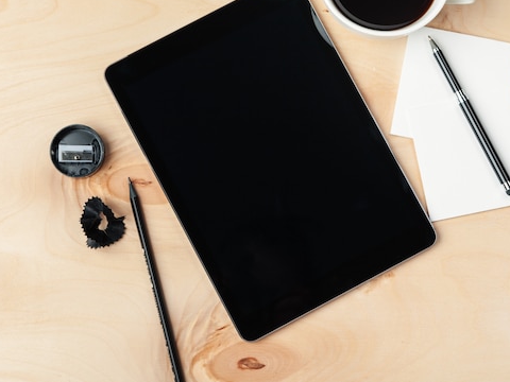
### What depth does the camera see the pencil sharpener at pixel (77, 151) at (metres)?
The camera depth at the pencil sharpener at pixel (77, 151) is 0.666 metres.

### How much distance separates the camera from the black ballpoint pen at pixel (474, 121) (metres)?
In this image, the depth of the black ballpoint pen at pixel (474, 121) is roughly 0.674 metres.

### depth of the digital tablet at pixel (268, 157)
Use metres.
Measured from the camera, the digital tablet at pixel (268, 157) is 0.662 metres away.

### Check whether the pencil sharpener at pixel (77, 151) measures more than 0.02 metres from side to side.
yes

### The digital tablet at pixel (268, 157) less wide than 0.4 metres?
yes

